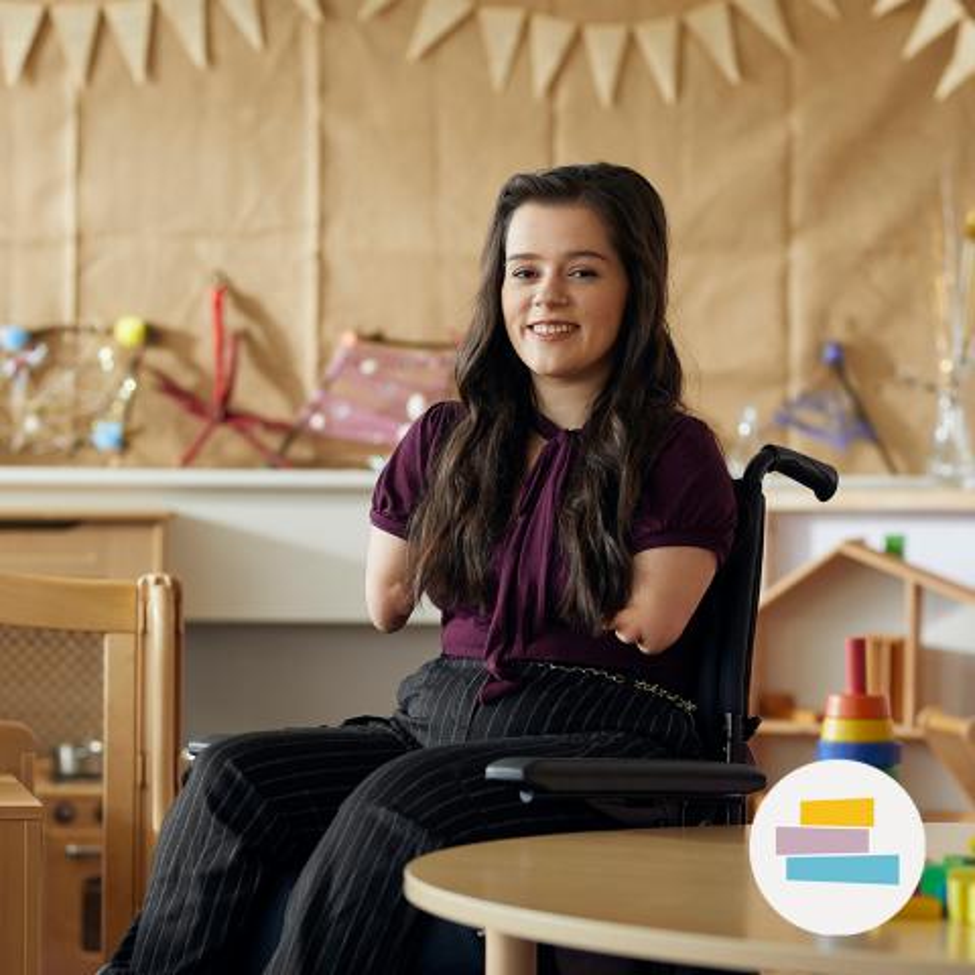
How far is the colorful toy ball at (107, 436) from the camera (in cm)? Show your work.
Edge pixels: (89, 436), (125, 436)
True size ≈ 6.4 cm
Apparent size = 125 - 89 = 36 px
Focal length ≈ 3680 px
Depth = focal length × true size / apparent size = 3680 × 6.4 / 36 = 654.2 cm
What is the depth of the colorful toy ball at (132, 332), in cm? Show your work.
Edge pixels: (112, 331), (148, 331)
True size ≈ 6.6 cm
Apparent size = 148 - 112 = 36 px
Depth = focal length × true size / apparent size = 3680 × 6.6 / 36 = 674.7 cm
